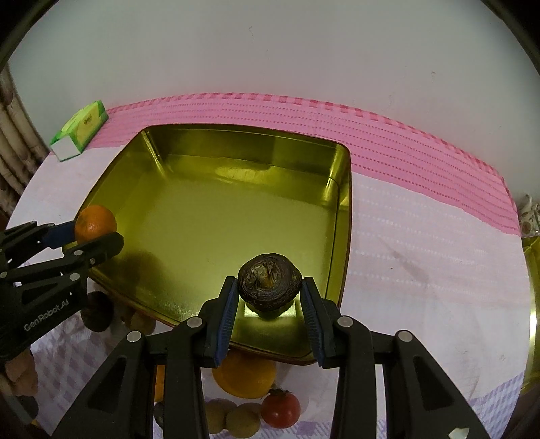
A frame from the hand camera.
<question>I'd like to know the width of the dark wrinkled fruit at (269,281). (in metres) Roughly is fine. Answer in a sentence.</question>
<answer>A grasp on the dark wrinkled fruit at (269,281) requires a jaw opening of about 0.03 metres.</answer>
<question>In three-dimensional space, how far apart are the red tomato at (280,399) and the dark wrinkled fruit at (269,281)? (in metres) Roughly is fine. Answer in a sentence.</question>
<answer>Taking depth into account, the red tomato at (280,399) and the dark wrinkled fruit at (269,281) are 0.08 metres apart.</answer>
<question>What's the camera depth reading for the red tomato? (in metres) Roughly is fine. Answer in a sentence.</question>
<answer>The red tomato has a depth from the camera of 0.10 metres.</answer>
